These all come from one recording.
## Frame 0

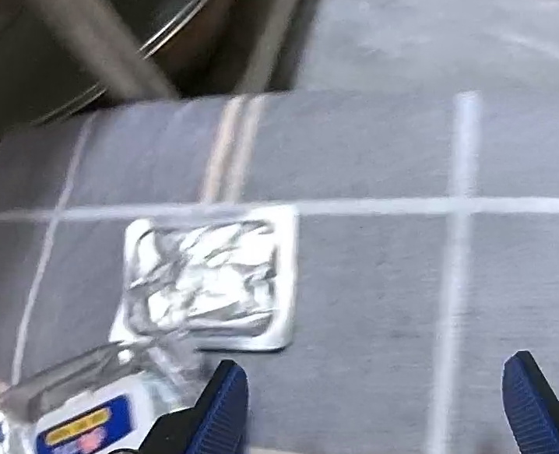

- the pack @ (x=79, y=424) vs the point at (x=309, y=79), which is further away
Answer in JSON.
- {"answer": "point at (x=309, y=79)"}
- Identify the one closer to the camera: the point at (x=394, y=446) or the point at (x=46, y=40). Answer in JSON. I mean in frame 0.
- {"answer": "point at (x=394, y=446)"}
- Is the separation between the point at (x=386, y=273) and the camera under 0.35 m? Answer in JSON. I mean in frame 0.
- {"answer": true}
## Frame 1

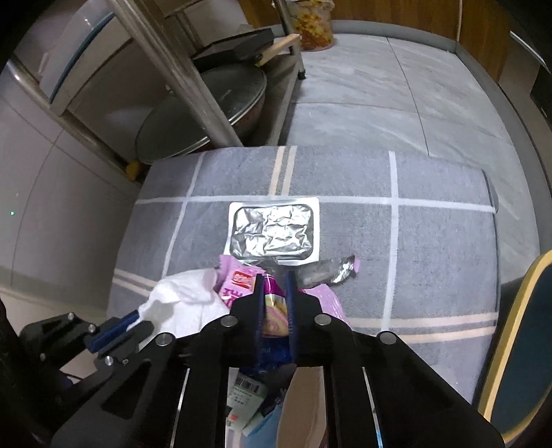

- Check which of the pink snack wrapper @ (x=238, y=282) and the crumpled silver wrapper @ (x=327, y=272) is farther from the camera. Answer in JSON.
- {"answer": "crumpled silver wrapper"}
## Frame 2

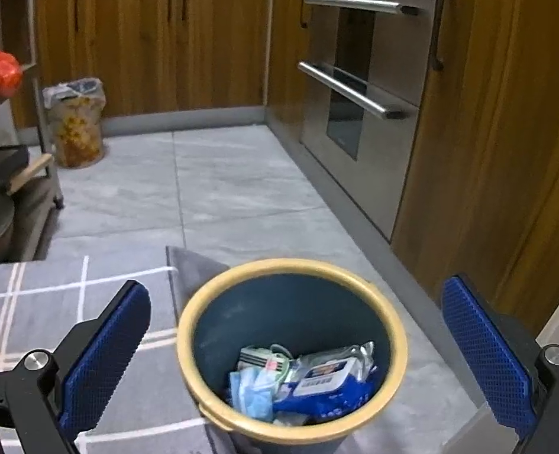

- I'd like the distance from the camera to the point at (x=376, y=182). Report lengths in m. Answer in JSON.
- {"answer_m": 0.815}
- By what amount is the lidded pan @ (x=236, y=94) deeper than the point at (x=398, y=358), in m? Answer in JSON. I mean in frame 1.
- {"answer_m": 0.277}
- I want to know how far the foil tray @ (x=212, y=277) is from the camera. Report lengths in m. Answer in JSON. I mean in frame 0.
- {"answer_m": 0.227}
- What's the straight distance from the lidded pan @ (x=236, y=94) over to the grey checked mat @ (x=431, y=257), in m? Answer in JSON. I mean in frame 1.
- {"answer_m": 0.387}
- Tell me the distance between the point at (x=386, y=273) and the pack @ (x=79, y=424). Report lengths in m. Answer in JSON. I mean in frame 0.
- {"answer_m": 0.163}
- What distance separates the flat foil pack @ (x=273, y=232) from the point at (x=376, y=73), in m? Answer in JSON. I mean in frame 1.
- {"answer_m": 0.798}
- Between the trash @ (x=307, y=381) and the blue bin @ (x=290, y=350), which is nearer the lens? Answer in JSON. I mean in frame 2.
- {"answer": "trash"}
